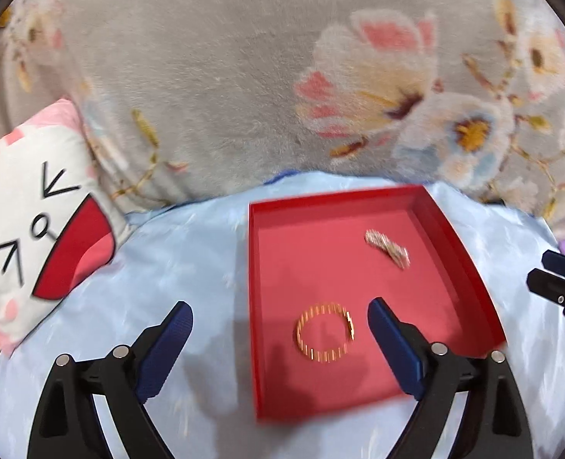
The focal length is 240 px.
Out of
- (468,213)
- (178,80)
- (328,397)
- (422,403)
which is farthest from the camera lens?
(468,213)

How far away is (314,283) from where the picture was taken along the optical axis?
0.853 feet

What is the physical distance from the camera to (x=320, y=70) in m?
0.22

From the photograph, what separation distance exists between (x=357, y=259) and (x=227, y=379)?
19.9 centimetres

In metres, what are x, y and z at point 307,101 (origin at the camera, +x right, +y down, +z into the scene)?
(0.031, -0.156, 0.257)

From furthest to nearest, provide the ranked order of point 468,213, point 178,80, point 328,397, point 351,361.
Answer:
point 468,213 → point 178,80 → point 351,361 → point 328,397

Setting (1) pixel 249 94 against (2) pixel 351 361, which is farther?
(1) pixel 249 94

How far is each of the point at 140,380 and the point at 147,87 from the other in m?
0.33

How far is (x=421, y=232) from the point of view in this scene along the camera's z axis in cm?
29.1

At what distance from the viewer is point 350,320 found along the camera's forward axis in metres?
0.22

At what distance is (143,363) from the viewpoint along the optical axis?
62 millimetres

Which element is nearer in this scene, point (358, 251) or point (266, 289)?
point (266, 289)

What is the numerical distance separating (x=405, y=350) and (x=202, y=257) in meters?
0.27

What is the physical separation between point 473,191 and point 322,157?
0.966 ft

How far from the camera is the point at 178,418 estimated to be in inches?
6.06

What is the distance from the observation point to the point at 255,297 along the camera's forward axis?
222 mm

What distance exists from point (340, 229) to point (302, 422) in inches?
9.27

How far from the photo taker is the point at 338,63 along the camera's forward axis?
0.21 meters

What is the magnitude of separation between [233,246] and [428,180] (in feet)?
1.03

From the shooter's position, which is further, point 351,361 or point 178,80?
point 178,80

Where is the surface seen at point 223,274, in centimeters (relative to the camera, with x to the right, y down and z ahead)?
(-7.2, 5.4, 27.9)

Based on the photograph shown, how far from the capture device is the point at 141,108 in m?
0.26

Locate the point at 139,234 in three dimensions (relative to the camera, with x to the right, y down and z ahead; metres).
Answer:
(-0.233, 0.008, 0.334)
